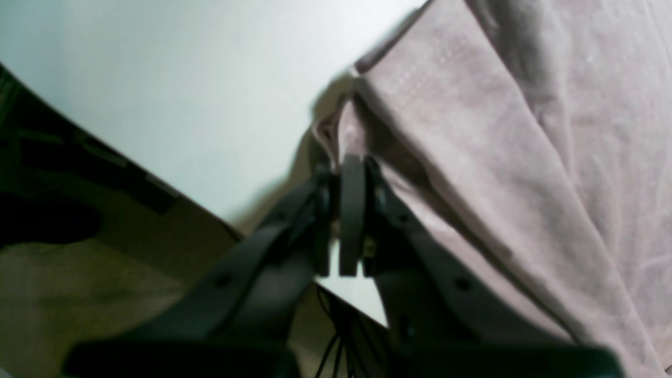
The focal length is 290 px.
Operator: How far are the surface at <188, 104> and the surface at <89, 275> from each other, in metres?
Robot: 0.806 m
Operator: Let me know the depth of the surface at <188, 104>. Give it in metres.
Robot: 0.109 m
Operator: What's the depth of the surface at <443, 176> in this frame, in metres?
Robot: 0.132 m
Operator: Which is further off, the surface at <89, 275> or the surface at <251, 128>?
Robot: the surface at <89, 275>
